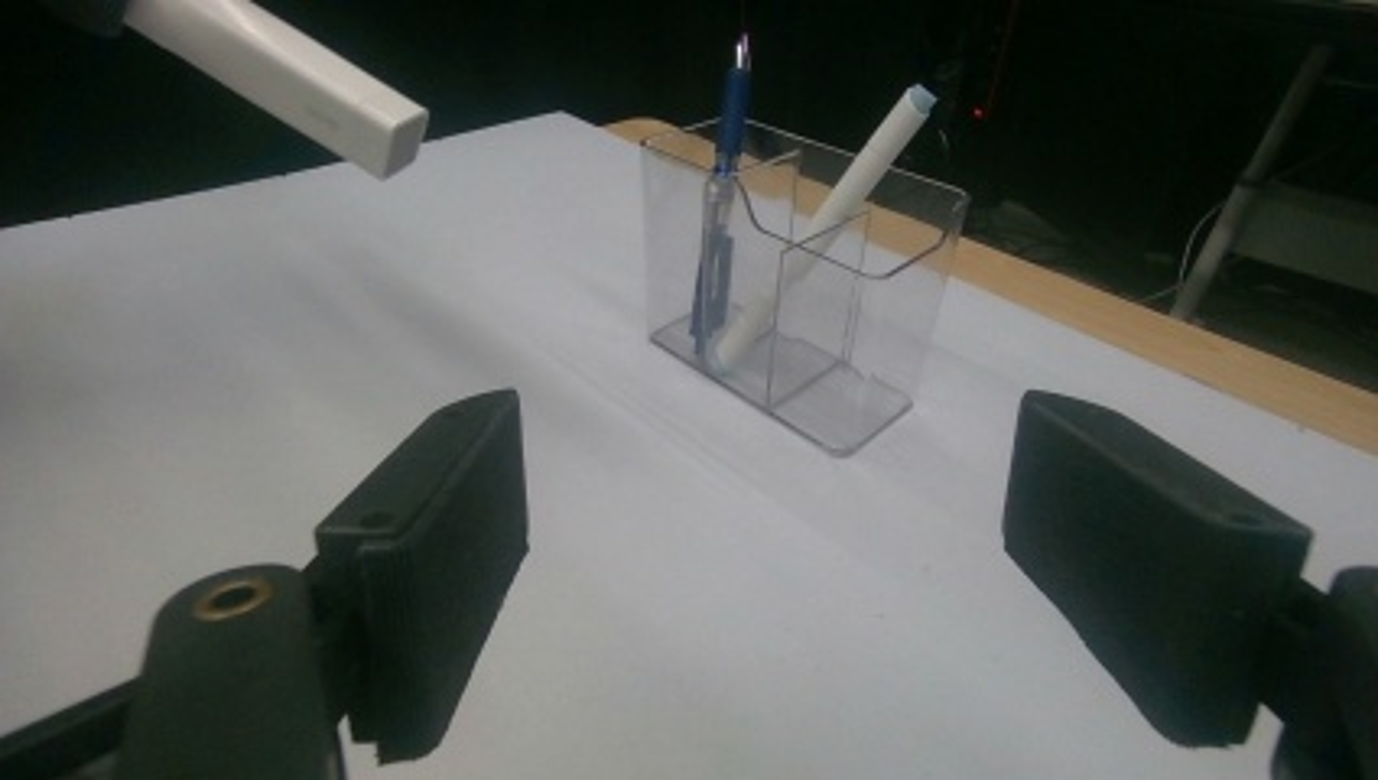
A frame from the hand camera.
<question>Does the holder at <833, 290> measure over 20 centimetres across?
Options: No | Yes</question>
<answer>No</answer>
<question>Relative to where the holder at <833, 290> is in the frame, is the smooth white tube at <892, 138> up or down?
Options: down | up</question>
<answer>up</answer>
